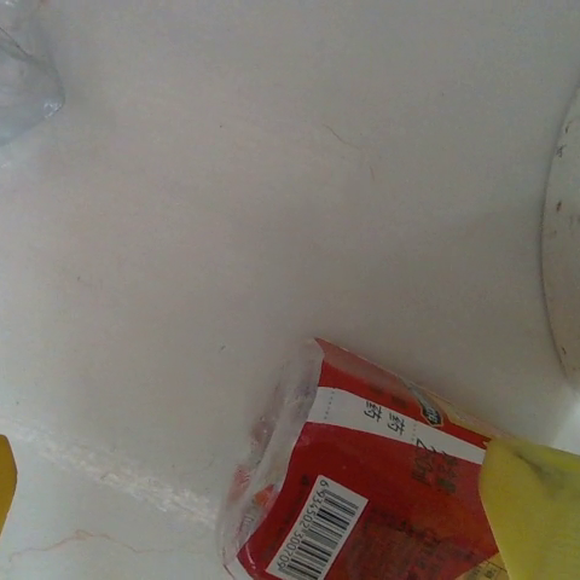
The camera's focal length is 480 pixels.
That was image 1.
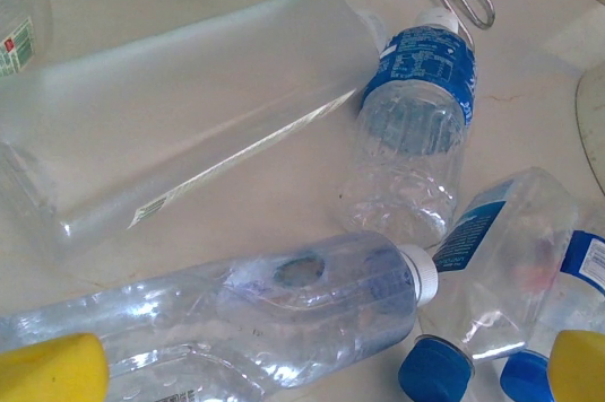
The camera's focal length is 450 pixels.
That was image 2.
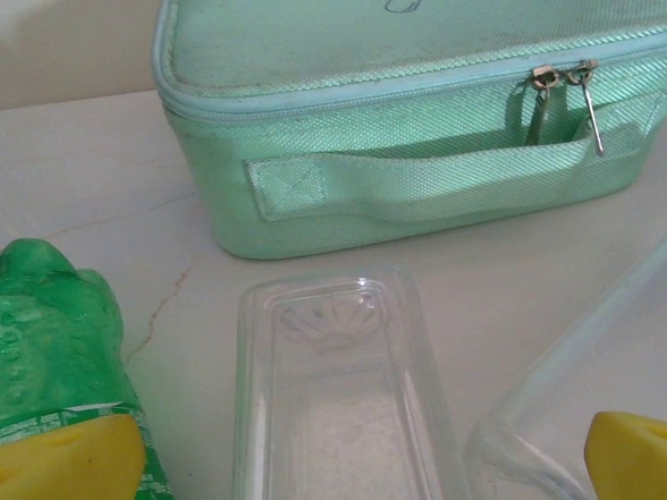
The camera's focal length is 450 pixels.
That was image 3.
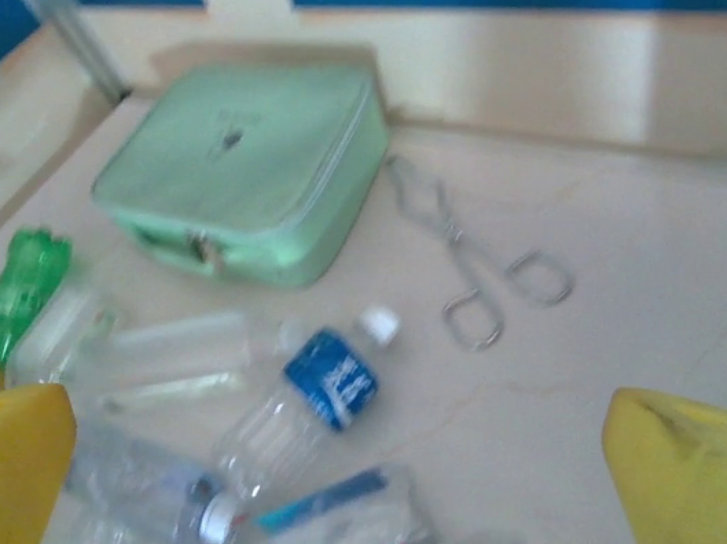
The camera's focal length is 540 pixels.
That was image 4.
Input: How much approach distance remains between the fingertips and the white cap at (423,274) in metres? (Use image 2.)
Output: 0.106
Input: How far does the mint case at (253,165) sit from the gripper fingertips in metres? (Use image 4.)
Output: 0.417
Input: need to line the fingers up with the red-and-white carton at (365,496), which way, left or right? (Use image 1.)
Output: right
